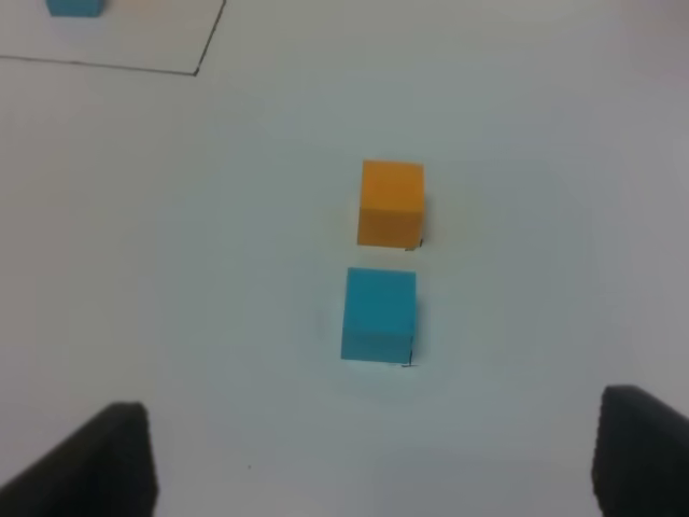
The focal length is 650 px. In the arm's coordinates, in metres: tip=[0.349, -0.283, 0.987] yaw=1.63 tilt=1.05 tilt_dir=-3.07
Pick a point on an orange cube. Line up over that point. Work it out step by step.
Orange cube: at (390, 200)
Spot straight below the gripper: below the picture
Offset right in the picture ≈ 0.031 m
Offset up in the picture ≈ 0.230 m
Picture right, in the arm's axes = (cos(yaw), sin(yaw)) = (cos(1.63), sin(1.63)) = (-0.059, 0.998)
Picture up, in the arm's axes = (-sin(yaw), cos(yaw)) = (-0.998, -0.059)
Move = offset right × picture right + offset up × picture up = 0.031 × (-0.059, 0.998) + 0.230 × (-0.998, -0.059) = (-0.231, 0.017) m
Goal = tip + move = (0.349, -0.283) + (-0.231, 0.017) = (0.118, -0.266) m
Distance to move = √((-0.231)² + 0.017²) = 0.232 m
Lined up before the move (within 0.02 m)? 0.232 ≥ 0.02, so no
